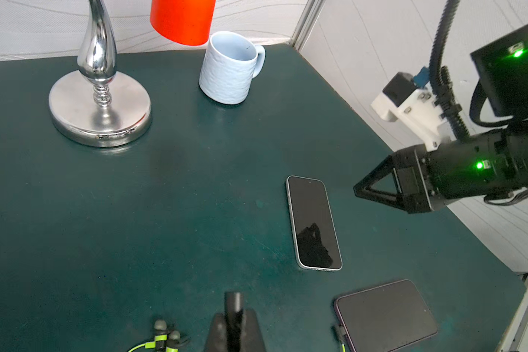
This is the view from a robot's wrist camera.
At full length, the silver-edged phone at x=314, y=224 measures close to 15.2 centimetres.
The distance from the camera to the counter at x=107, y=243 is 30.0 centimetres.
The purple-edged phone at x=386, y=320 sits 34.1 centimetres from the camera.
